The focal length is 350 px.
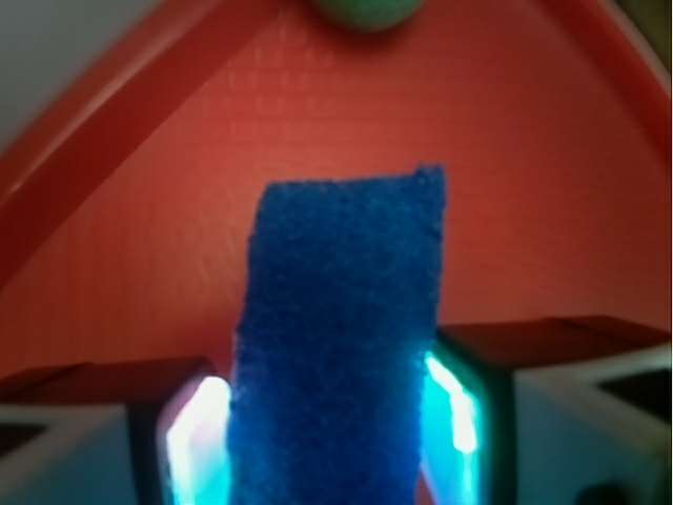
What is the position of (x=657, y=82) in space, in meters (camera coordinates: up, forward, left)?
(0.069, 0.118, -0.134)

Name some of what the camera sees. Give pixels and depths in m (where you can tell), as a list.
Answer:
- tray (159, 210): 0.105 m
- sponge (337, 337)

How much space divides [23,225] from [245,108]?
0.243 feet

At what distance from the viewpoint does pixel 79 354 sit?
101 millimetres

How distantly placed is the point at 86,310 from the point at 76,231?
0.02 metres

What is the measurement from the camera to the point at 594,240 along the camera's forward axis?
12.8cm

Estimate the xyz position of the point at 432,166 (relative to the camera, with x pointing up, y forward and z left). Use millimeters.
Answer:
(31, 117, -39)

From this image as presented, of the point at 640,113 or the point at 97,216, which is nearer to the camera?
the point at 97,216

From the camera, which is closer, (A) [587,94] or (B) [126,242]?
(B) [126,242]

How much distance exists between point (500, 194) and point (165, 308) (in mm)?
119

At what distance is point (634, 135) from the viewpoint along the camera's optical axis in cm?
13.2

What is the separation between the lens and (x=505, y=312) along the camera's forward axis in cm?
12.1

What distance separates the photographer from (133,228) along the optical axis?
104 mm

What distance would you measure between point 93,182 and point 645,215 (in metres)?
0.21

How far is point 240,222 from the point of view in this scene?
10.8cm

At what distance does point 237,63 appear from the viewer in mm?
108

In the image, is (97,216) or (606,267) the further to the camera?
(606,267)

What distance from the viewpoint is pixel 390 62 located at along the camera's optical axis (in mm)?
115
